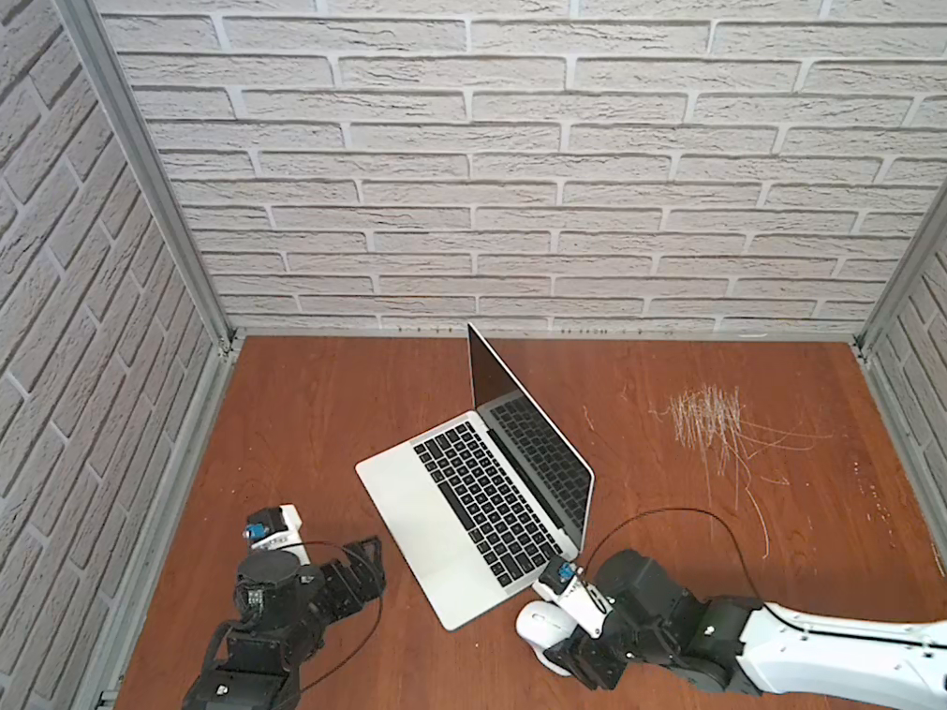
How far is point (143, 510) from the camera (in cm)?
102.7
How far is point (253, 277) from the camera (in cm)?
117.8
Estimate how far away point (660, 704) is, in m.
0.841
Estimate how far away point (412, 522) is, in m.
0.980
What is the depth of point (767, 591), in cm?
94.0
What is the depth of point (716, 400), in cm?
114.8
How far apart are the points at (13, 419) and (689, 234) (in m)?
0.958
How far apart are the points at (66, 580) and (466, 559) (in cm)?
50.1
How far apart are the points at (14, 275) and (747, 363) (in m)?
1.072
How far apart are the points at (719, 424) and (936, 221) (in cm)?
45.0
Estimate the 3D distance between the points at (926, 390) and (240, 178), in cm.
113.8
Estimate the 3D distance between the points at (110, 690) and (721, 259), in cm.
109.9
